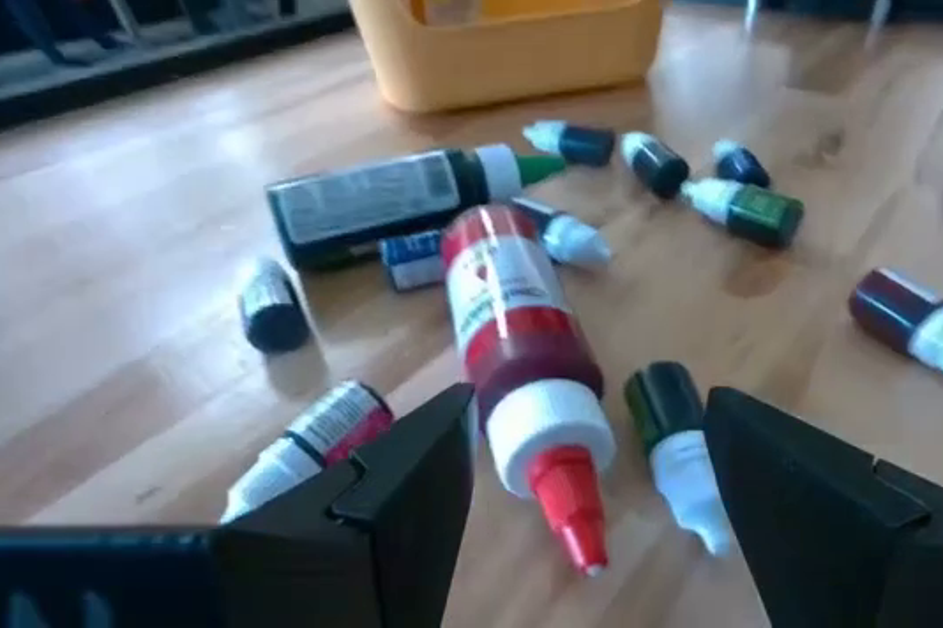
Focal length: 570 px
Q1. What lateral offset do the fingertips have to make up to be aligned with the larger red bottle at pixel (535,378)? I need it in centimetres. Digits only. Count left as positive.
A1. 1.4

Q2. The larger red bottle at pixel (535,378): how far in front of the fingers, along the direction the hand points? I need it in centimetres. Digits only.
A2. 3.0

